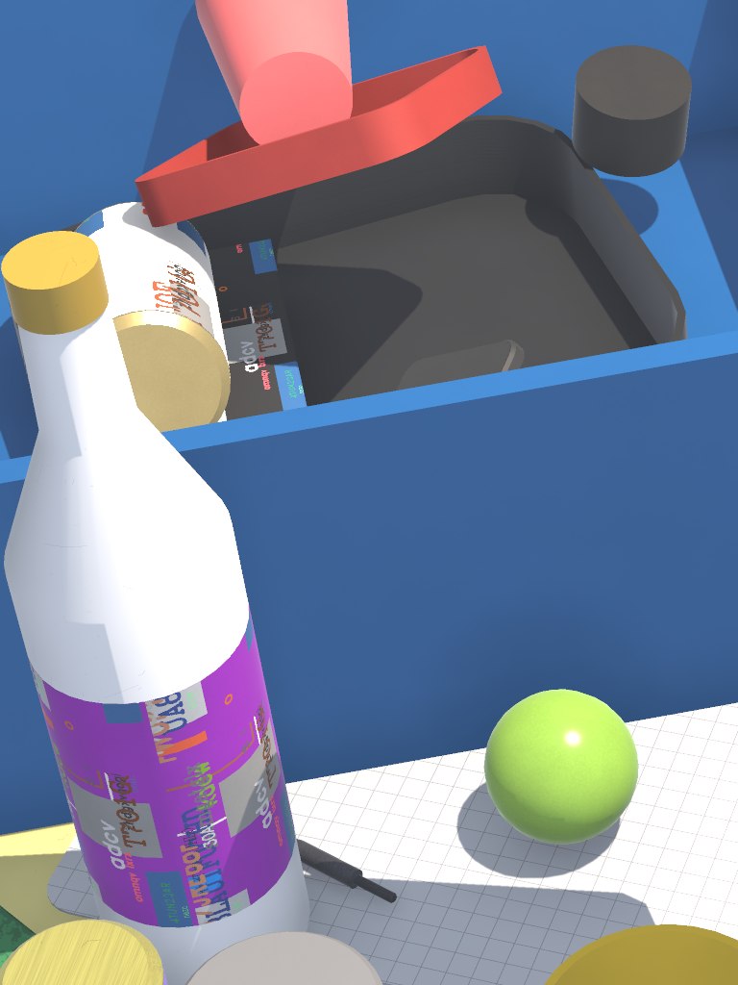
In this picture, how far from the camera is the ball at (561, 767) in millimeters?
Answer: 1035
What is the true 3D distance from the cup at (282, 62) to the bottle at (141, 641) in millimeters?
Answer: 378
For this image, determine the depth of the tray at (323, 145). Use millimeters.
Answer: 1167
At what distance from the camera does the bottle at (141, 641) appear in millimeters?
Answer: 923
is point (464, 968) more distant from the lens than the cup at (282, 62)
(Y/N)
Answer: N
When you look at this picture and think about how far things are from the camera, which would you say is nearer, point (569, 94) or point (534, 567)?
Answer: point (534, 567)
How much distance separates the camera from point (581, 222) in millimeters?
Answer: 1355
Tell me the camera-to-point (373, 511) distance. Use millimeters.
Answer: 1033
